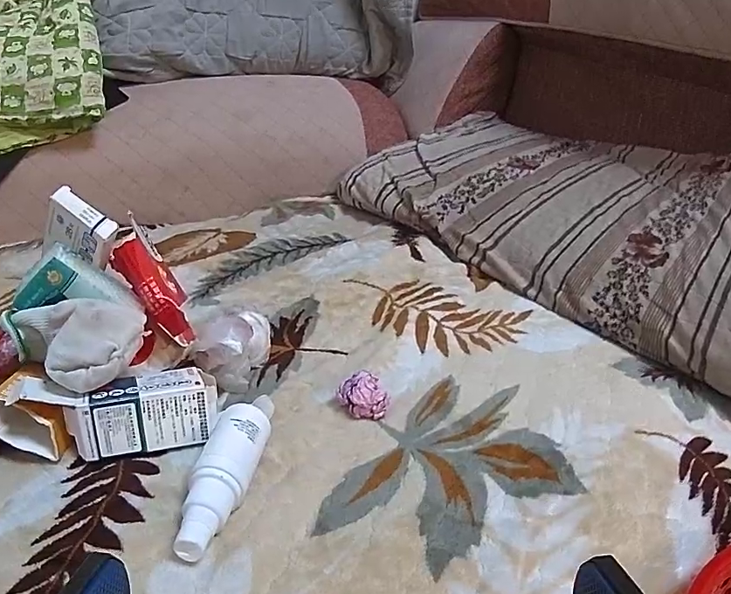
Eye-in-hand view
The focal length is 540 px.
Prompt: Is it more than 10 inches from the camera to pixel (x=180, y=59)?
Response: yes

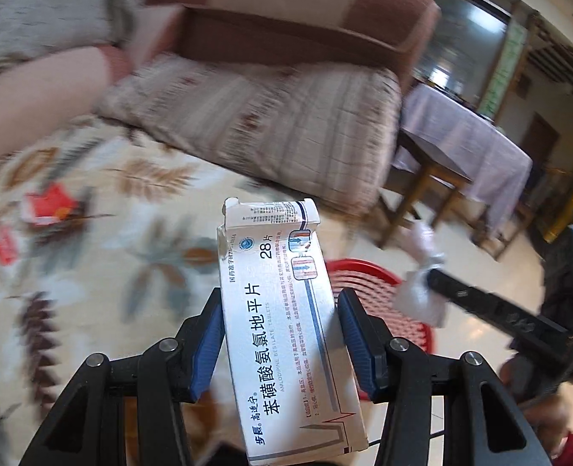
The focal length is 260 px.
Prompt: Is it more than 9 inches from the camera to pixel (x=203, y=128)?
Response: yes

